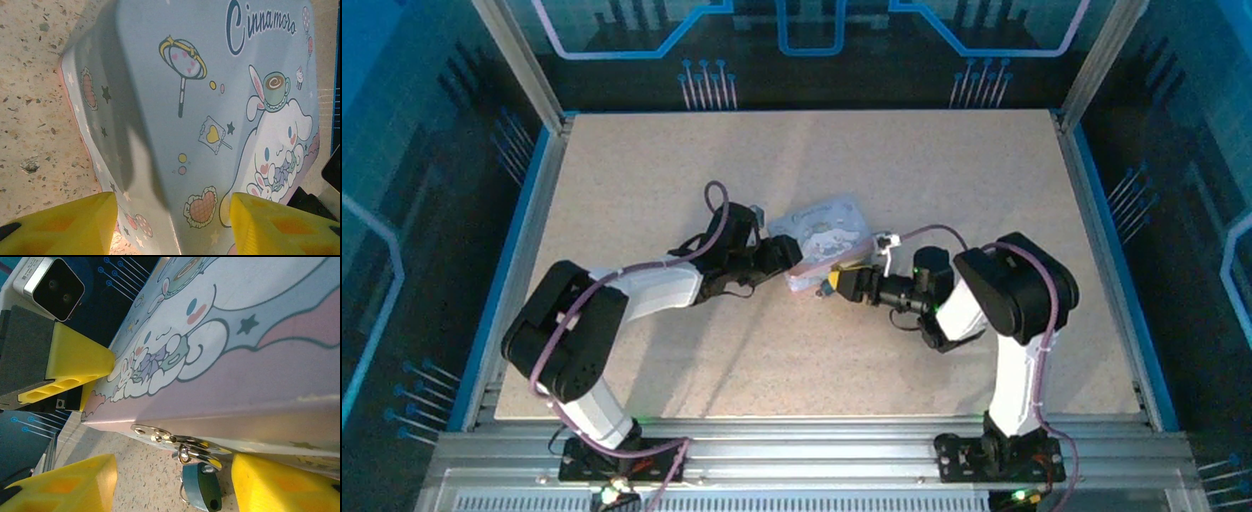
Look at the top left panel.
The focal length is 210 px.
[request] What is the two-direction offset between the gripper axis and the tin at <159, 106>?
A: left by 0.00 m, up by 0.05 m B: left by 0.00 m, down by 0.05 m
[reply] A
[request] Report the depth value at the tin at <159, 106>.
A: 0.07 m B: 0.11 m
[reply] A
